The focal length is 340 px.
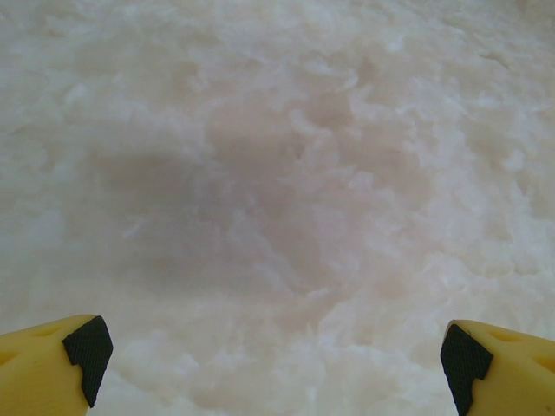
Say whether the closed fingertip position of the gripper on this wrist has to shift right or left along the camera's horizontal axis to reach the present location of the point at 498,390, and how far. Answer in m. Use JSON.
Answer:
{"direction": "right", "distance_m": 0.047}

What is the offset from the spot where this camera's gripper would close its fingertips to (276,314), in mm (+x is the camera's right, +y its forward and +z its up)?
(2, 107, -26)

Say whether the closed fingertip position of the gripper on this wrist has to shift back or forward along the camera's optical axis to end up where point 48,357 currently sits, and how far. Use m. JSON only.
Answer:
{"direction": "back", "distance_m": 0.023}

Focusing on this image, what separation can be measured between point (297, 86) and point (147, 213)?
147 millimetres

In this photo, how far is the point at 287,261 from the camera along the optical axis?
8.37 inches

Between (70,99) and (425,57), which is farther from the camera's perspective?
(425,57)

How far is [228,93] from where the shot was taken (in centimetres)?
25.0

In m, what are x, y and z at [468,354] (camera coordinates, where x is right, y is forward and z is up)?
(0.048, 0.082, -0.035)

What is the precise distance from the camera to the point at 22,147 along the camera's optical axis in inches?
8.35

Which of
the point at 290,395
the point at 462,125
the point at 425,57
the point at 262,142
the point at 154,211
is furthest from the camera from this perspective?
the point at 425,57

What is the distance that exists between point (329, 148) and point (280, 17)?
0.13 metres

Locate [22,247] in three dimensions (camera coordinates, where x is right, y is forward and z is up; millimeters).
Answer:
(-141, 192, -21)

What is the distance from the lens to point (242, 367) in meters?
0.19

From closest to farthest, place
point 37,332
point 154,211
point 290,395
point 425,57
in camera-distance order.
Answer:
point 37,332, point 290,395, point 154,211, point 425,57

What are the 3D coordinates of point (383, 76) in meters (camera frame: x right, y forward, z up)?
(0.092, 0.279, 0.111)

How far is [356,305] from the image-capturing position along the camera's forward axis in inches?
8.25

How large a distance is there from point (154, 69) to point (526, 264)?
11.83 inches

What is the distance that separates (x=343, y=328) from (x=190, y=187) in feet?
0.42

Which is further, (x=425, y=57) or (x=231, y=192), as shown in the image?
(x=425, y=57)

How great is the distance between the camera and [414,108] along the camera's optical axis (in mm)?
272

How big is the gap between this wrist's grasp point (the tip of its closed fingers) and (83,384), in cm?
4.9

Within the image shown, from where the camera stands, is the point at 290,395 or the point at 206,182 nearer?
the point at 290,395

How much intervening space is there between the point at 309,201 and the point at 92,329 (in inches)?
6.45

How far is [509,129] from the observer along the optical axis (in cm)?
28.0

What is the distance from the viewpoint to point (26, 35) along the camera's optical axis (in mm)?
242

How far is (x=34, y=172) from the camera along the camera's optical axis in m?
0.21

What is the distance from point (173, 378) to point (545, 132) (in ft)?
1.12
